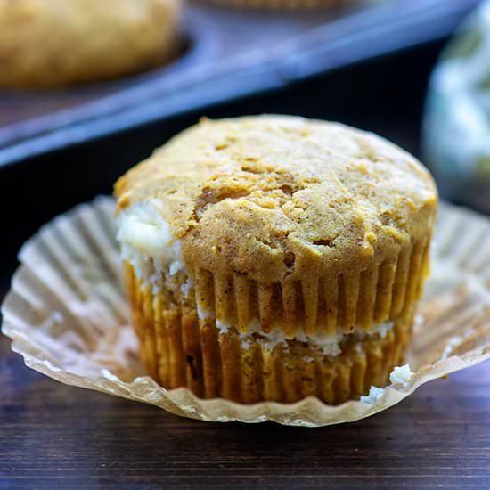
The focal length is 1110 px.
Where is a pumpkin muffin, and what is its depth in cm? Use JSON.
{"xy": [275, 257], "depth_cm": 23.2}
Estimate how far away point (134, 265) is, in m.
0.26
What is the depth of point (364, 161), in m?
0.25
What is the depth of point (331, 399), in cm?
25.3
